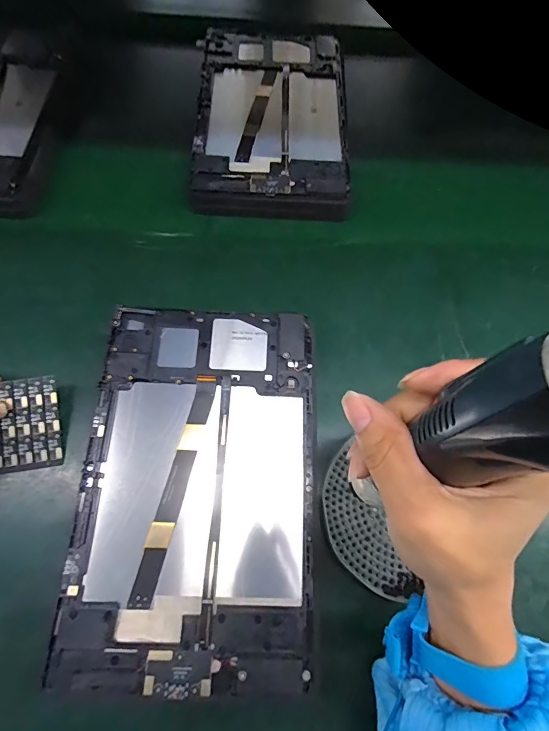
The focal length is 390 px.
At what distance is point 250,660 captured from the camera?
22.3cm

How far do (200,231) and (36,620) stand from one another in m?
0.316

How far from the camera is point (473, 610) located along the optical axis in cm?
16.9

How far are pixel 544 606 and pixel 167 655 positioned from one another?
0.813 feet

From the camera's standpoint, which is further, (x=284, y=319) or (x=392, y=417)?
(x=284, y=319)

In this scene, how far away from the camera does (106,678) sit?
220mm

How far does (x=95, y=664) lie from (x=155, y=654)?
0.034 meters

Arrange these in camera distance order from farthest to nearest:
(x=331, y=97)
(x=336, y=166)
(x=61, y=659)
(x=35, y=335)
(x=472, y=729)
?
(x=331, y=97)
(x=336, y=166)
(x=35, y=335)
(x=61, y=659)
(x=472, y=729)

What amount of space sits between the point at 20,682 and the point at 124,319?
235 millimetres

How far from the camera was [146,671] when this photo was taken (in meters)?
0.220

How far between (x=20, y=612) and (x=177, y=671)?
0.359 feet

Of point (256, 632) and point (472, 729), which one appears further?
point (256, 632)

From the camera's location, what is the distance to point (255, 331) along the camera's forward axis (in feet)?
0.976

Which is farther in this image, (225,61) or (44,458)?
(225,61)

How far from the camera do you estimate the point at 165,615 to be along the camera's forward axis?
9.10 inches

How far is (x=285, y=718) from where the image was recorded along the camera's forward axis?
23.7 cm

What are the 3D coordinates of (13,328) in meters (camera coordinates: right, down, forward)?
(-0.208, -0.029, 0.312)

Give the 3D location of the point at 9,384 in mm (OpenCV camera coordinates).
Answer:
(-189, 14, 279)

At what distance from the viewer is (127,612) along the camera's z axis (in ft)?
0.764

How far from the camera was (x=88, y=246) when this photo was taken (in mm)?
336

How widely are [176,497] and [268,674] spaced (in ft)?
0.369

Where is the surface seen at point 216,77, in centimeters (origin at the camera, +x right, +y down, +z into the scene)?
(-6.2, -30.8, 41.8)

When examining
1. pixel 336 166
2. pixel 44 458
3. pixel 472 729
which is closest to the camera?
pixel 472 729
